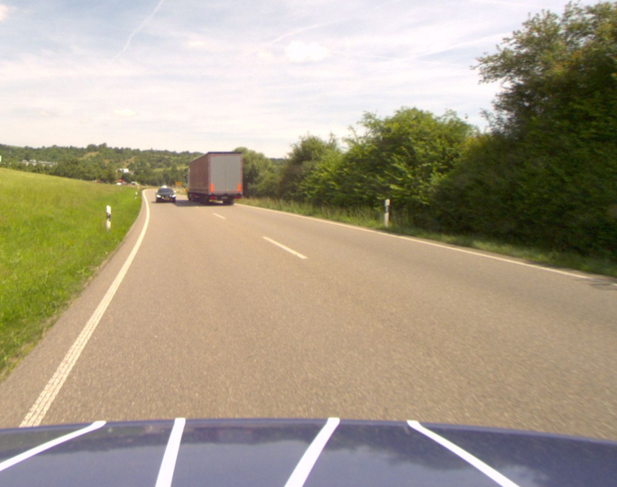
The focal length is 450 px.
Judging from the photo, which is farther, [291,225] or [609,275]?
[291,225]

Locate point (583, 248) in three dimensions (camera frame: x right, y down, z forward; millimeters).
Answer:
(5304, 1, 11426)

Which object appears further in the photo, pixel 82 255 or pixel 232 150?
pixel 232 150

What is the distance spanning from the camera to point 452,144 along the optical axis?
18597mm

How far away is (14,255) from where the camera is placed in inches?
355

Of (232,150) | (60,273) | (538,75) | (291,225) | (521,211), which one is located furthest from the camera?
(232,150)

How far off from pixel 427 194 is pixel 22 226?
45.9 ft

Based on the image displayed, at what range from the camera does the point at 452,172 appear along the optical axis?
55.3 ft

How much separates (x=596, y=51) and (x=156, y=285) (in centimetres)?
1149

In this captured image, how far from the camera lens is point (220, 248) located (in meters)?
11.8

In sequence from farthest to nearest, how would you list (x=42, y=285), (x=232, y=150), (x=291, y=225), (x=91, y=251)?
(x=232, y=150) > (x=291, y=225) > (x=91, y=251) > (x=42, y=285)

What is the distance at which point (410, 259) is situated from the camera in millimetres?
10700

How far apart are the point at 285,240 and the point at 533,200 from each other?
5941 mm

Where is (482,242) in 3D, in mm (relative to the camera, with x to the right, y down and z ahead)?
(4354, -128, 14257)

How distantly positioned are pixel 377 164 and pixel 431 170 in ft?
12.1

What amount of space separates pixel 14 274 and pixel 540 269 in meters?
10.1

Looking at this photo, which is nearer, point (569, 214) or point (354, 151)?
point (569, 214)

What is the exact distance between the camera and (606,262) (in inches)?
431

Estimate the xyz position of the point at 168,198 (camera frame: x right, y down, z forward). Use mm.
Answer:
(-13032, -4019, 39749)

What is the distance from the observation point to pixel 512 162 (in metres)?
14.2

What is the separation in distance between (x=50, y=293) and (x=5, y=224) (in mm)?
7453

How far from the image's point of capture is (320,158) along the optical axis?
30792mm

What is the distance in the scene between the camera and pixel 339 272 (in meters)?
9.14
